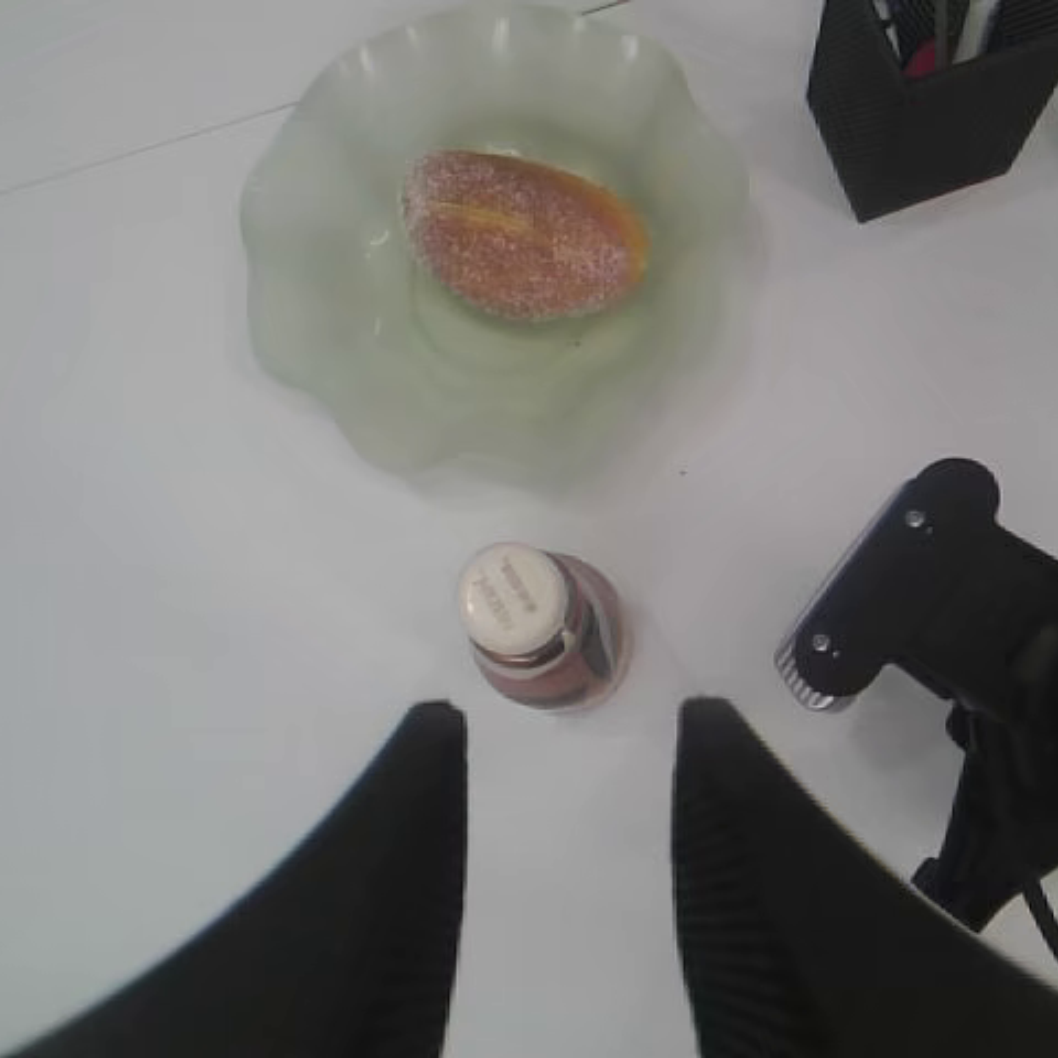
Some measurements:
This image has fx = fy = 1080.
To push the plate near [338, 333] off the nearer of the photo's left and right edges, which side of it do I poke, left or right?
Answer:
Right.
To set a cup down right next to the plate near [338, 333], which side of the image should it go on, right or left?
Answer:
Left.
